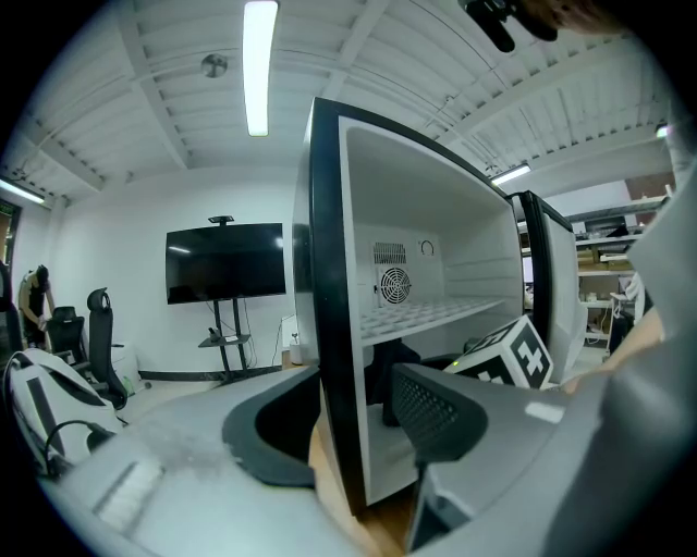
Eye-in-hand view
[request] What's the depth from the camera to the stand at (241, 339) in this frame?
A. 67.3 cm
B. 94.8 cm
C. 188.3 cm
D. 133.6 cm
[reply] D.
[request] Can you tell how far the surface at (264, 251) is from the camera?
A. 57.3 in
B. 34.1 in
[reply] A.
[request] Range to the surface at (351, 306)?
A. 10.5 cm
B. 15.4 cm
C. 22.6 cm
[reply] A.
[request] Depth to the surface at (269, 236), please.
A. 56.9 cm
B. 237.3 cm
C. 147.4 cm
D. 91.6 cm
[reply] C.
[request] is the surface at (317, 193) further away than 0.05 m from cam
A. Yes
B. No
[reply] A.
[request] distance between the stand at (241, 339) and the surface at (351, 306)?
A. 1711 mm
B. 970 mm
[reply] A.
